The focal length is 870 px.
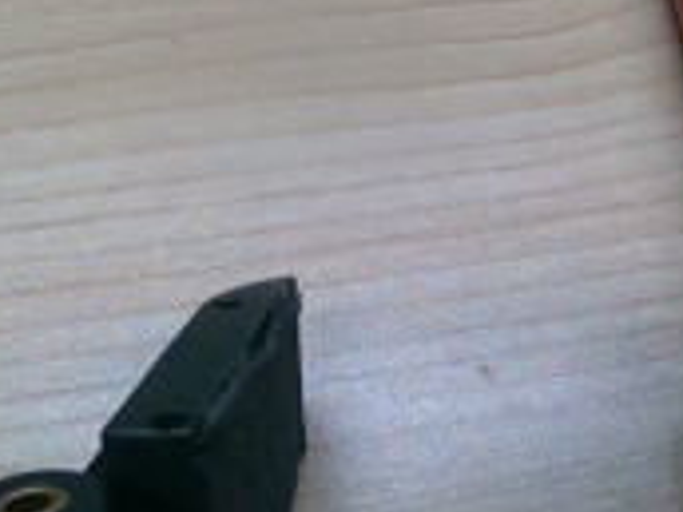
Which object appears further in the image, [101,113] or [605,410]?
[101,113]

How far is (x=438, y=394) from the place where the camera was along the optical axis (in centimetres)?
11.5

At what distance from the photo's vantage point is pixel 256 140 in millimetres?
139

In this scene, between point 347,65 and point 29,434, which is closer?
point 29,434

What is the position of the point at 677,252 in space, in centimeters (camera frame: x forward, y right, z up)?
(12.4, 5.0, 0.1)

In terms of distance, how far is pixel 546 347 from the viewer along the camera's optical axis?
0.117 meters

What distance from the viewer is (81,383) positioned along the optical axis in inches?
4.70

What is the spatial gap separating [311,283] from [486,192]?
0.030 metres

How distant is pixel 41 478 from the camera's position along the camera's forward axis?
7.0 centimetres

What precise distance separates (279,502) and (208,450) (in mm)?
23

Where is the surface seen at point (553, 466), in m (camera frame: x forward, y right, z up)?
(0.108, 0.028, -0.027)

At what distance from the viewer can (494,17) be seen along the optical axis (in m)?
0.151

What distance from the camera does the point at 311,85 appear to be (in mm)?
145

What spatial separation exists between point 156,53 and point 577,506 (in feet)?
0.326

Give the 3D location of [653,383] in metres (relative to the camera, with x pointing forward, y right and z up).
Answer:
(0.113, 0.043, -0.017)

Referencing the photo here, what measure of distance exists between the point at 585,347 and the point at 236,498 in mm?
60

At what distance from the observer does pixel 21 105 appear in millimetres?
146

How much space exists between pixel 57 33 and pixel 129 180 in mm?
35

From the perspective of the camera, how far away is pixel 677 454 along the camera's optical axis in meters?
0.108

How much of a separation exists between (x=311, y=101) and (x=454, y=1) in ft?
0.110

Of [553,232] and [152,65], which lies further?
[152,65]
